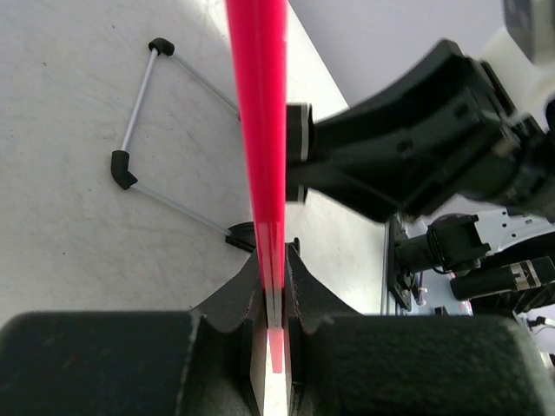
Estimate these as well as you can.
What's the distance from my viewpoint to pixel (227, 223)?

Roughly 289 mm.

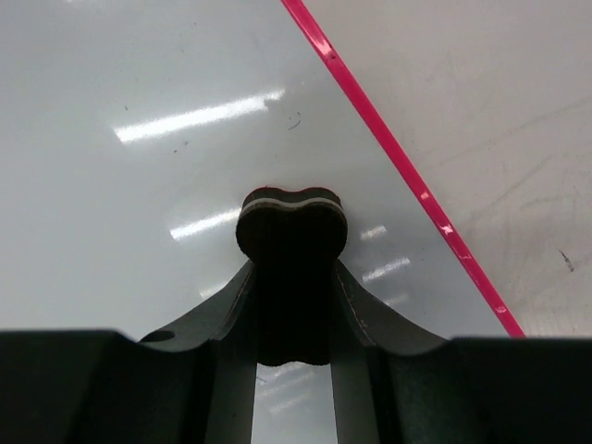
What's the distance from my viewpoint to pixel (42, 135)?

Roughly 140 mm.

